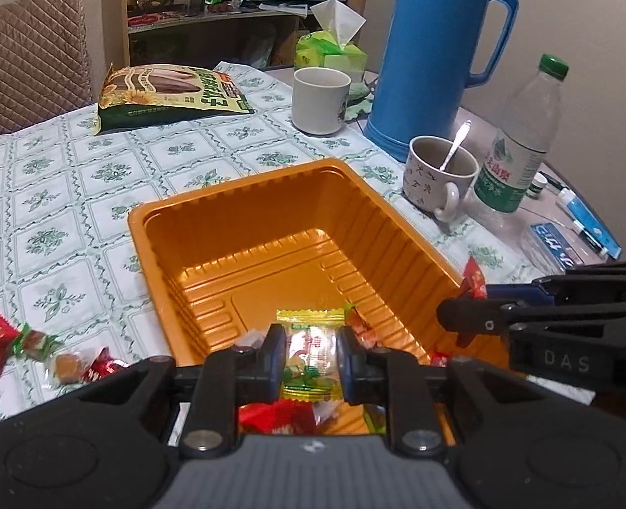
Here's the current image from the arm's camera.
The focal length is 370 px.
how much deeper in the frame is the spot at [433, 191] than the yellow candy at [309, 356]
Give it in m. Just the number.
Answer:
0.256
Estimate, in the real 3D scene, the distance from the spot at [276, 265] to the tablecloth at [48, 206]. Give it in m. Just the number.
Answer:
0.287
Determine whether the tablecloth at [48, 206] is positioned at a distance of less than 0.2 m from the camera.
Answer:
no
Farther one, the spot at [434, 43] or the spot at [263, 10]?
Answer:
spot at [263, 10]
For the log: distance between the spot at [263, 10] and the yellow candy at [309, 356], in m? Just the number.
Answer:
1.194
